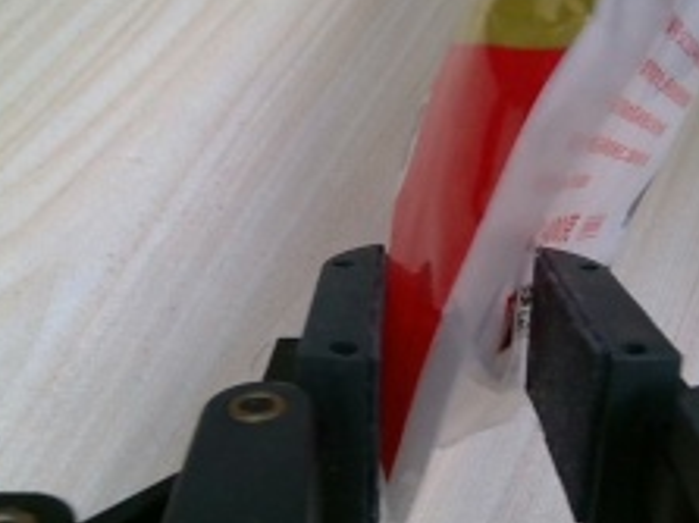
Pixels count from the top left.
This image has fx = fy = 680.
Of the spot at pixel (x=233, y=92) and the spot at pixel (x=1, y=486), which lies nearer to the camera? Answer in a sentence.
The spot at pixel (x=1, y=486) is nearer the lens.

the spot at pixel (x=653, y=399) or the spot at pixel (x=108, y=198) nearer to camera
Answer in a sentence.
The spot at pixel (x=653, y=399) is the nearer one.

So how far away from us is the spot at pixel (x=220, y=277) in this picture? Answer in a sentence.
The camera is 190mm from the spot at pixel (x=220, y=277).

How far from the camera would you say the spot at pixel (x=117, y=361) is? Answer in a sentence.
I'd say 178mm.

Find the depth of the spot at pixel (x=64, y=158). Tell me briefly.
About 201mm from the camera.

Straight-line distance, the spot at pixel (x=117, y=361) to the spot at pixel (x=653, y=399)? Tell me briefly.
Around 140mm.

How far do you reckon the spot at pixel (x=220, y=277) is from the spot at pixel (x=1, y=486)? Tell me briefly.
Approximately 72mm.

